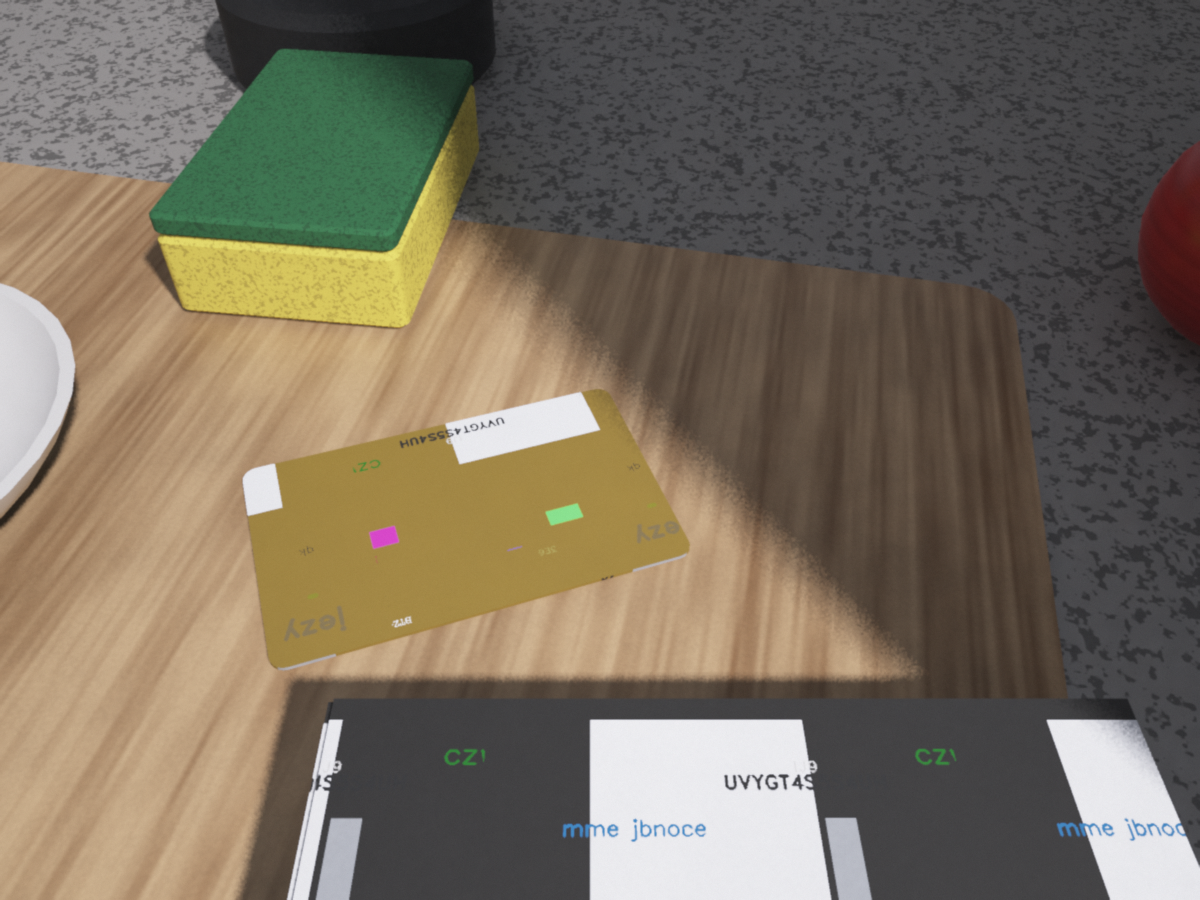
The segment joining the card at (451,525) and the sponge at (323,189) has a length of 3.8 inches.
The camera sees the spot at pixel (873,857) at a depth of 5.2 inches.
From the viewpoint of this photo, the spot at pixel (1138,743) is 5.7 inches away.
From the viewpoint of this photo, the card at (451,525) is 8.2 inches away.
